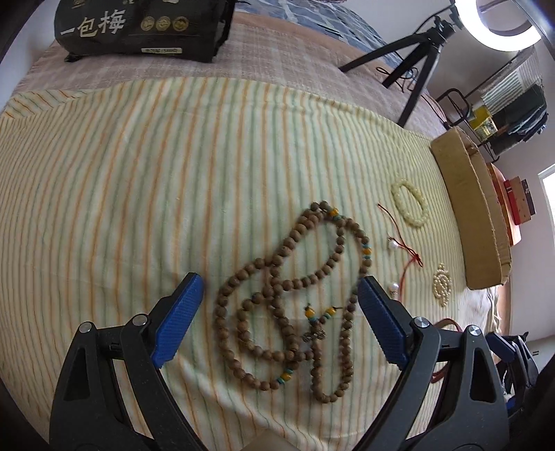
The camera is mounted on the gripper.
Prompt: Give me the direct distance from pixel x=279, y=124 to pixel x=378, y=209. In centimetres, please. A rough figure will do. Say it as you would aloud.
Response: twelve centimetres

Prompt: Give me the direct distance from pixel x=272, y=389 to pixel x=410, y=294. In centimetres, please. A rough figure will do. Say it as you would aloud.
Response: fifteen centimetres

Prompt: Give me the direct distance from pixel x=235, y=152 to pixel x=426, y=96. In centimetres, please. A rough figure will do. Say it as you would aloud.
Response: sixty-two centimetres

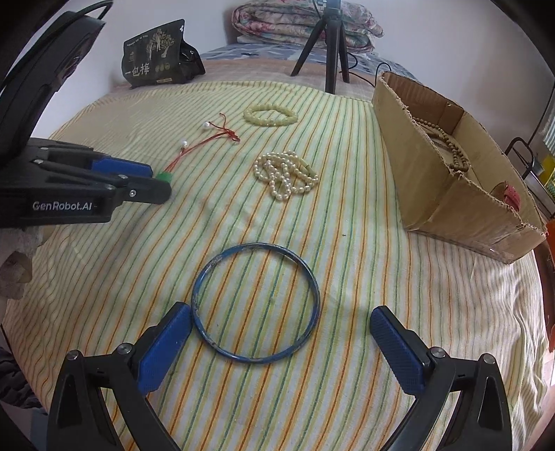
Prompt: Give me the direct distance from pixel x=353, y=394 to pixel x=134, y=244. In centimetres, please. A rough figure will do. Say it as you would aloud.
Response: sixteen centimetres

Prompt: Give me the direct distance from pixel x=201, y=291 to pixel x=308, y=168. In centimetres, please. A rough figure will do. Say it as you would aloud.
Response: twelve centimetres

Prompt: Give me the direct distance from pixel x=154, y=371 to pixel x=132, y=149. In centimetres, please. A rough figure will do. Say it as you would aloud.
Response: twenty-three centimetres

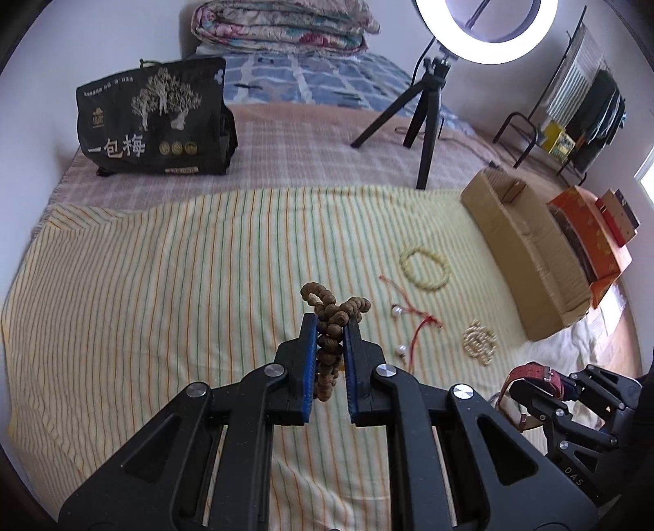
Prompt: Give me the direct distance from pixel x=540, y=238 to pixel x=311, y=462. In centimetres, please. A rough figure will do. Say it as you would aloud.
Response: forty-nine centimetres

Prompt: Give me the direct distance from pixel x=365, y=234 to pixel x=435, y=371. In centimetres, please. A rough figure will do. Say it as you would aloud.
Response: sixteen centimetres

Prompt: Give me the direct distance from pixel x=426, y=184 to pixel x=186, y=213. In centimetres, please. A rough figure will do. Say it as you would aloud.
Response: thirty-four centimetres

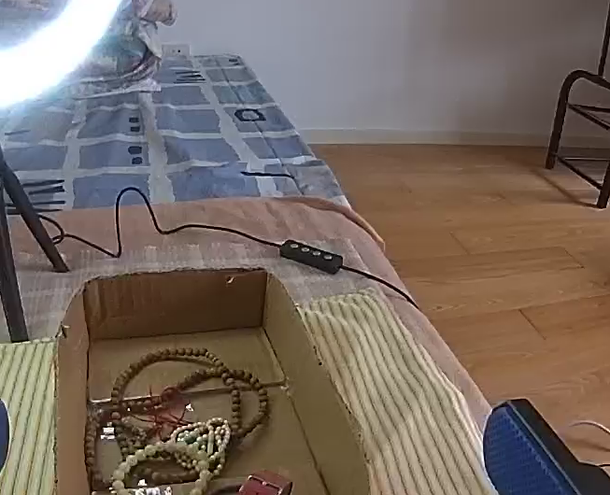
Prompt: Give me the direct distance from pixel x=577, y=190 to pixel x=93, y=118. In centimetres, please. A rough figure will do. Say it as you would aloud.
Response: one hundred fifty-three centimetres

Prompt: Give me the direct distance from pixel x=419, y=212 to pixel x=456, y=30. In centimetres, please. A rough figure will do. Say it as you would aloud.
Response: seventy-five centimetres

Prompt: Give me the direct distance from pixel x=156, y=100 to pixel x=477, y=483. In centimetres, please. A rough figure will do. Say it as you would aloud.
Response: one hundred six centimetres

